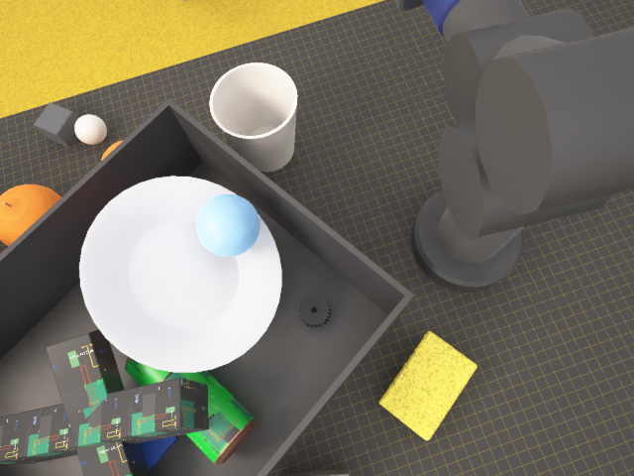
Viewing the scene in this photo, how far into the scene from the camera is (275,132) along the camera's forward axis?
467 millimetres

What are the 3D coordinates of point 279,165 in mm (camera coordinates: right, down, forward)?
(-44, -86, 554)

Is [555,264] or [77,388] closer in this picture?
[77,388]

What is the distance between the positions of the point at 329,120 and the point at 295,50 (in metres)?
0.12

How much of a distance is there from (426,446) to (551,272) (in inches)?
8.93

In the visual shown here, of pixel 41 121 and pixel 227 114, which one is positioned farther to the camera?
pixel 41 121

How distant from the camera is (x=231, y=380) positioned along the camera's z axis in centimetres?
48.8

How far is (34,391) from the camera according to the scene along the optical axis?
0.49m

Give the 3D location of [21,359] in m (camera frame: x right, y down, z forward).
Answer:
(-0.318, 0.130, 0.506)

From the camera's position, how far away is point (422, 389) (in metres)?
0.45

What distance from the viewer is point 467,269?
47.9cm

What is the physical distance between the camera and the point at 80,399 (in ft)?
1.34

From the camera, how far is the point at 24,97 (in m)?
1.71

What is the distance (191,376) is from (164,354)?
69mm

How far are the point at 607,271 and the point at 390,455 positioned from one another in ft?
0.99

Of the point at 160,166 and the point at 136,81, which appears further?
the point at 136,81

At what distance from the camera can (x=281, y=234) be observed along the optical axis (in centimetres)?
53.5
